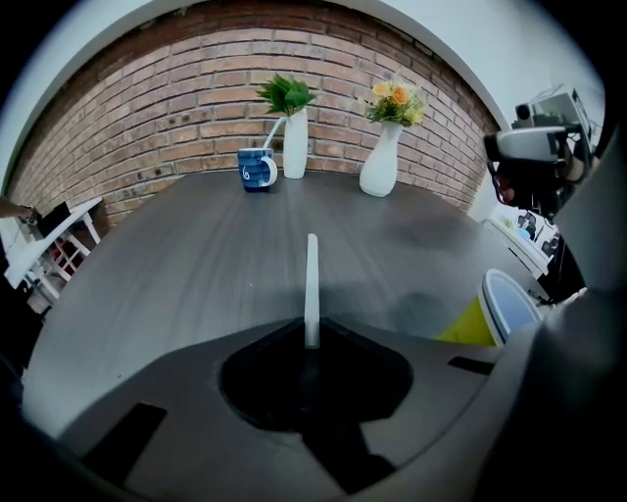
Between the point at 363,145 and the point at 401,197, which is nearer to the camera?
the point at 401,197

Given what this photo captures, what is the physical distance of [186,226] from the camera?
196 mm

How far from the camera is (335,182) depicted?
456 millimetres

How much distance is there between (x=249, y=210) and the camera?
25.3cm

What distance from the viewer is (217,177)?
16.05 inches

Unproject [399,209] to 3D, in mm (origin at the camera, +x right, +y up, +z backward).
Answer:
(233, 103, -357)

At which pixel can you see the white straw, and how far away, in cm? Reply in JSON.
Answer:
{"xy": [312, 279], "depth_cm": 14.3}

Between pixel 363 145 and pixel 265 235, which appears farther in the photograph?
pixel 363 145

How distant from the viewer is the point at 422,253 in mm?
215

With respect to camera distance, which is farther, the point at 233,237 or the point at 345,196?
the point at 345,196

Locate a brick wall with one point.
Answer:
(146, 107)

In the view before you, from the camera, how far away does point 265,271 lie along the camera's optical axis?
0.154 metres

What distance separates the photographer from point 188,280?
12.8cm

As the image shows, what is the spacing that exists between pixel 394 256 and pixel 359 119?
1.905ft

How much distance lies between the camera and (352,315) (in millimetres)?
126

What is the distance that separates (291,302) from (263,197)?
25.0 cm

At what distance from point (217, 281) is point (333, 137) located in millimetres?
613

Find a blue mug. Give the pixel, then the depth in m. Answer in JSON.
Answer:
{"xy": [257, 169], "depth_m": 0.275}

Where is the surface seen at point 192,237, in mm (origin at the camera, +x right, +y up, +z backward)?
(-172, 14, -178)
